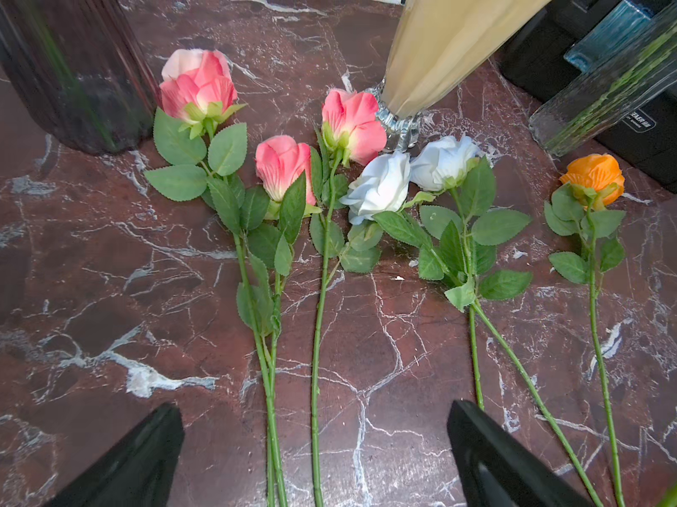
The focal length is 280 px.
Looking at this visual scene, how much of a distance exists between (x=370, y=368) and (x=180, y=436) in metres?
0.209

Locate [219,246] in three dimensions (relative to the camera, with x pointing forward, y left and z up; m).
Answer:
(0.261, 0.113, 0.006)

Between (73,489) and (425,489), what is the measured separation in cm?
28.7

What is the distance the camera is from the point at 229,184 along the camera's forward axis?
27.3cm

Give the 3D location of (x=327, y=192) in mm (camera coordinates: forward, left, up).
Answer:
(307, 14, 62)

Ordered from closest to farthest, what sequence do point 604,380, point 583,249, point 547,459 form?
point 547,459
point 604,380
point 583,249

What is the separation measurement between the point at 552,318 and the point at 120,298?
1.547 ft

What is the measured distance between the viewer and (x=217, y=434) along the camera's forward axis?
0.219m

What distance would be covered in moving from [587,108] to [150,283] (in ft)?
1.885

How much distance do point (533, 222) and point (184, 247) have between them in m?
0.445

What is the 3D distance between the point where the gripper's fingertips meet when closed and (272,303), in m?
0.146

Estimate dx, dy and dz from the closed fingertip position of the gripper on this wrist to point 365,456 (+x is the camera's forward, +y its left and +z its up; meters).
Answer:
(0.158, -0.030, -0.116)

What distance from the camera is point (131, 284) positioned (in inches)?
8.92

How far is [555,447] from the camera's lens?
322 mm

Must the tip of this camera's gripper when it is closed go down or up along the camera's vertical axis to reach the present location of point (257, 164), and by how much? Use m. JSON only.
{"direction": "up", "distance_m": 0.129}

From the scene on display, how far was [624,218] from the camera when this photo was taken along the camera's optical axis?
49.1cm

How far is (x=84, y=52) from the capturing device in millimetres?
181

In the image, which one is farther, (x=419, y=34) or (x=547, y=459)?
(x=547, y=459)

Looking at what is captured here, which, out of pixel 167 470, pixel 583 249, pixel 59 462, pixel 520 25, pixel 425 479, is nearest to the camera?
pixel 167 470

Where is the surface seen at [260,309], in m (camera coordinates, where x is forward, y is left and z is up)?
(0.242, 0.069, -0.045)

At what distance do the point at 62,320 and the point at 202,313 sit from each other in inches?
4.02

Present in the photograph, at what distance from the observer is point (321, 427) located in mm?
247

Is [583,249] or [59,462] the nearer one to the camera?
[59,462]

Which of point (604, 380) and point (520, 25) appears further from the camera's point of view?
point (604, 380)

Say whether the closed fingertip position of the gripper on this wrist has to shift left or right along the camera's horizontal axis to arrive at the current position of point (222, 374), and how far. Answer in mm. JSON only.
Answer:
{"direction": "left", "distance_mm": 90}

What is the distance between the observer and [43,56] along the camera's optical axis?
0.549 feet

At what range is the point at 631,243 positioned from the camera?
0.477 m
